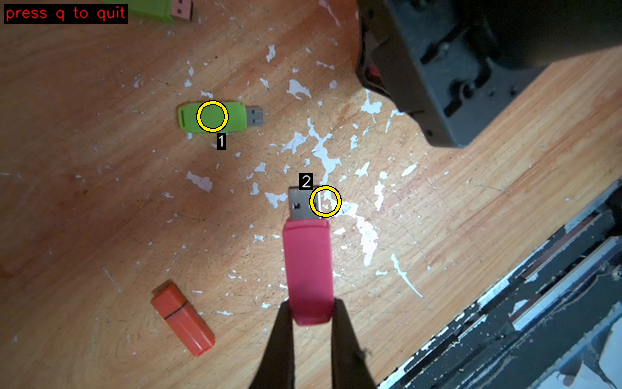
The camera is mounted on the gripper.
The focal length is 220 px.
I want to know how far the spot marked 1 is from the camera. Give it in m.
0.148 metres.
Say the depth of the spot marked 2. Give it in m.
0.174 metres.
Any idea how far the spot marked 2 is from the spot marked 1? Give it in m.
0.099 metres.
